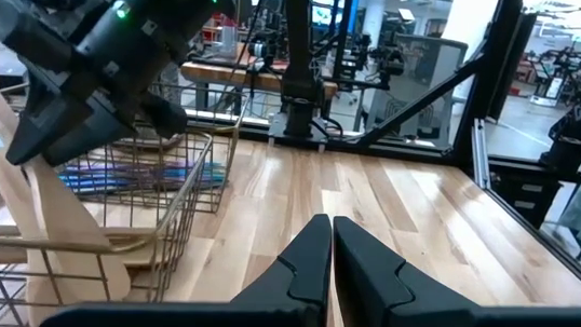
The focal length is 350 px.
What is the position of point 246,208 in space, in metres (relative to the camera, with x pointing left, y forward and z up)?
(0.066, 0.537, -0.070)

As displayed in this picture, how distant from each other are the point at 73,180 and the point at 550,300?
26.69 inches

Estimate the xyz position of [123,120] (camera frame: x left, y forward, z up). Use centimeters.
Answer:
(13.7, 29.3, 3.5)

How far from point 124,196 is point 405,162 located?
2.002ft

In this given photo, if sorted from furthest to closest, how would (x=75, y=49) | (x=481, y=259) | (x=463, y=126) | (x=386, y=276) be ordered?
(x=463, y=126), (x=481, y=259), (x=75, y=49), (x=386, y=276)

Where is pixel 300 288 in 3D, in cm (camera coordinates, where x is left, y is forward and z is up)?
(-0.2, 6.2, -2.2)

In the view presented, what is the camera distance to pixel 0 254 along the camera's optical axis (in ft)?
0.96

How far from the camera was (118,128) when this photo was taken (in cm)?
29.1

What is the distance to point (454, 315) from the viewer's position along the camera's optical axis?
0.124 feet

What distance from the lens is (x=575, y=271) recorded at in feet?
1.61

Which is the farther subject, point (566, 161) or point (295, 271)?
point (566, 161)

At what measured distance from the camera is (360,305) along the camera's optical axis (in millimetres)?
74

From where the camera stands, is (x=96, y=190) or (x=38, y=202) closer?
(x=38, y=202)

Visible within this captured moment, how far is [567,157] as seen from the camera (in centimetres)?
99.8

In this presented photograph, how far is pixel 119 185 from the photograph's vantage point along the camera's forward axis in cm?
53.8

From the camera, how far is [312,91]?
2.456 feet

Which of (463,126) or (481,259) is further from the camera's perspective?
(463,126)

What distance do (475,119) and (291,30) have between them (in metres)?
0.50

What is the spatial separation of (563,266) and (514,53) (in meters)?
0.54

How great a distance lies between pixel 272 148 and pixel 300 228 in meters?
0.32

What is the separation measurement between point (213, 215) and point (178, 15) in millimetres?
298

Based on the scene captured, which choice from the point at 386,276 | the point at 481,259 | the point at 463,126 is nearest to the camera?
the point at 386,276

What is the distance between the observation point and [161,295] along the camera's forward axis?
0.34 m
